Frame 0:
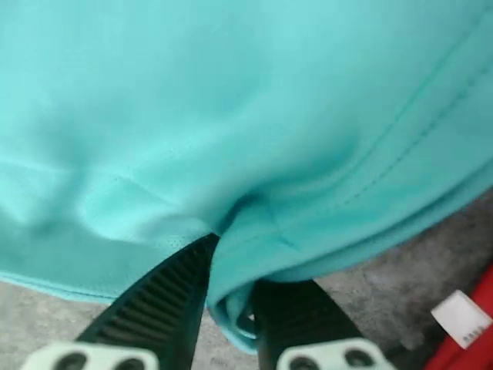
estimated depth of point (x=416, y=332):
14.9 cm
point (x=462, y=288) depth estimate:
12.9 cm
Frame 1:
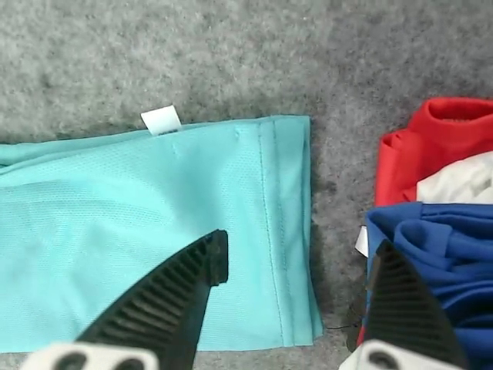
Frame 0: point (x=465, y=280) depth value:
12.6 cm
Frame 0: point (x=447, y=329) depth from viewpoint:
12.2 cm
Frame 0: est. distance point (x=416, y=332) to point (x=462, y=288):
3.3 cm
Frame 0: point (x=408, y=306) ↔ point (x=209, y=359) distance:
10.2 cm
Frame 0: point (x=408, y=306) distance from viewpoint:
14.0 cm
